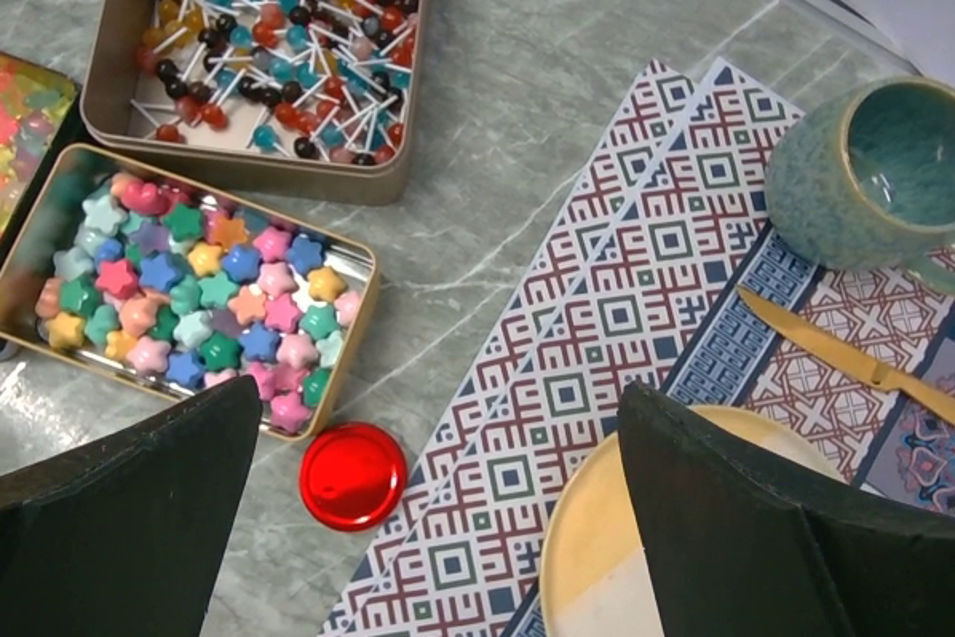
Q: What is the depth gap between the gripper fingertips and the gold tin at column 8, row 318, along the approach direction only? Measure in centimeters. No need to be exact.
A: 14 cm
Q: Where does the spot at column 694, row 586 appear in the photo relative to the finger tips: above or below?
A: Below
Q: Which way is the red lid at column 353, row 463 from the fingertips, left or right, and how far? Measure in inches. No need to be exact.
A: Left: 2 in
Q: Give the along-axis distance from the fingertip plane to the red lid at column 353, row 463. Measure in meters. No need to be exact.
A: 0.09 m
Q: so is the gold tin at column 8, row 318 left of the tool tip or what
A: Yep
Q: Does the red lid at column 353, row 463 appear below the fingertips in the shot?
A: Yep
